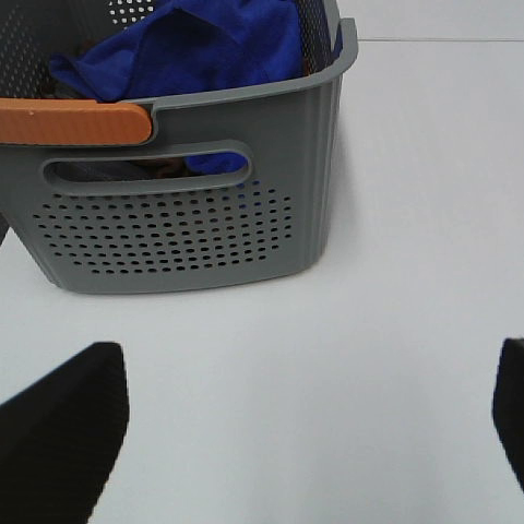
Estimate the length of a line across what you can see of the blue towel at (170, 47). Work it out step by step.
True size ≈ 22.7 cm
Endpoints: (51, 60), (299, 33)
Size in the image = sqrt((299 - 51)^2 + (60 - 33)^2) = 249 px
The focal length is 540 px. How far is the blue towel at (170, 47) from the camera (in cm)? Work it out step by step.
Distance = focal length * true size / size in the image = 540 * 22.7 / 249 = 49.2 cm
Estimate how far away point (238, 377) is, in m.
0.386
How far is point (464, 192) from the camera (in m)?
0.512
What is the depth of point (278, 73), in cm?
51.1
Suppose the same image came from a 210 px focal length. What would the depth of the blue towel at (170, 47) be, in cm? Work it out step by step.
Distance = focal length * true size / size in the image = 210 * 22.7 / 249 = 19.1 cm
